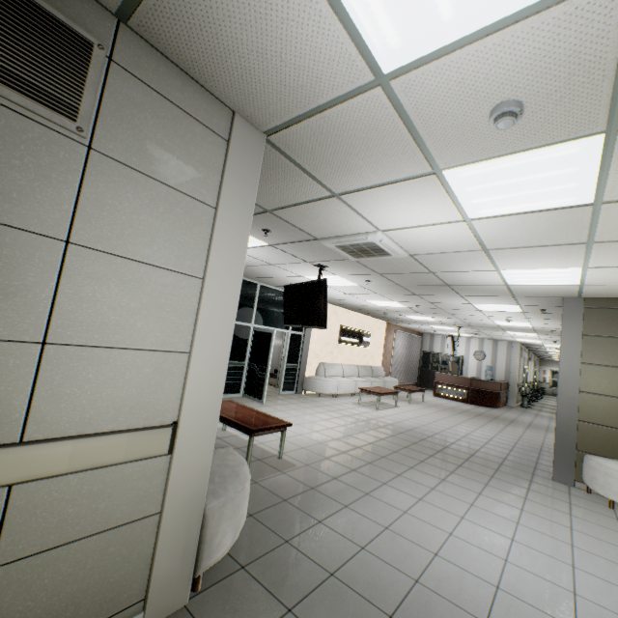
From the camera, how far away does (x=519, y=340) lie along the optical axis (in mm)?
15031

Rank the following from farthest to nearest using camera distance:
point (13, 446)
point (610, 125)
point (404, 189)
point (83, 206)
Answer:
point (404, 189), point (610, 125), point (83, 206), point (13, 446)

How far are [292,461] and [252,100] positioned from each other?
4475 mm

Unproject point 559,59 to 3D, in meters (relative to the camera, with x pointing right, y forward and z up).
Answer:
(1.19, 1.47, 1.19)

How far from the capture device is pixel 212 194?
2.07 meters

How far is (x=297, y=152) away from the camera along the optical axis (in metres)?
2.49

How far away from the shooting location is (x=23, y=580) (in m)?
1.41

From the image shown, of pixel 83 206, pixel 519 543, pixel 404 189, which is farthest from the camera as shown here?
pixel 519 543

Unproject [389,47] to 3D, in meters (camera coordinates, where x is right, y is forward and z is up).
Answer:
(0.40, 1.53, 1.29)

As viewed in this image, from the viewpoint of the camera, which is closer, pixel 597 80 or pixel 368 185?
pixel 597 80

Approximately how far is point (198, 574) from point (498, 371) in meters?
18.0

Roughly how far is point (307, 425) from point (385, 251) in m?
4.20

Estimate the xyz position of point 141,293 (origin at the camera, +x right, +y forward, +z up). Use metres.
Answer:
(-0.95, 1.75, 0.09)

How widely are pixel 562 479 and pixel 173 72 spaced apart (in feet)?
25.1

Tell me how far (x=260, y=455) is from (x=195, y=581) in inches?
101

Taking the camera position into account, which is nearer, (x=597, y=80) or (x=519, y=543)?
(x=597, y=80)

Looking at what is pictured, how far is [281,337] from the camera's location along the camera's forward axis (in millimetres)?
14266

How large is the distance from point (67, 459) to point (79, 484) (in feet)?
0.63

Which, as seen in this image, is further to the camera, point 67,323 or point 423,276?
point 423,276

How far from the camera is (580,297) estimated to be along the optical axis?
5.61 metres

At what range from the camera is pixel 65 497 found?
4.99 ft

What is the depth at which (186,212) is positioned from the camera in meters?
1.93

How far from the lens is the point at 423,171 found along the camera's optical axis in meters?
2.51
